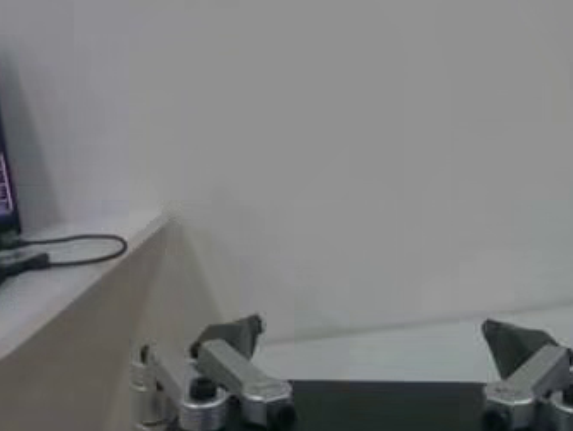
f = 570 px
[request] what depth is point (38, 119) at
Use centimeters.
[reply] ~75.5 cm.
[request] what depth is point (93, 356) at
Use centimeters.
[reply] ~84.0 cm.
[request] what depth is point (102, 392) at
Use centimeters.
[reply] ~85.4 cm.
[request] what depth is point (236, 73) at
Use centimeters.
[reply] ~69.3 cm.
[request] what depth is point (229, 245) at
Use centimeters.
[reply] ~75.4 cm.
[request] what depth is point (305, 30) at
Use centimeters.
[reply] ~66.5 cm.
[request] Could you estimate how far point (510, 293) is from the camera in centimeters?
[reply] ~70.1 cm.
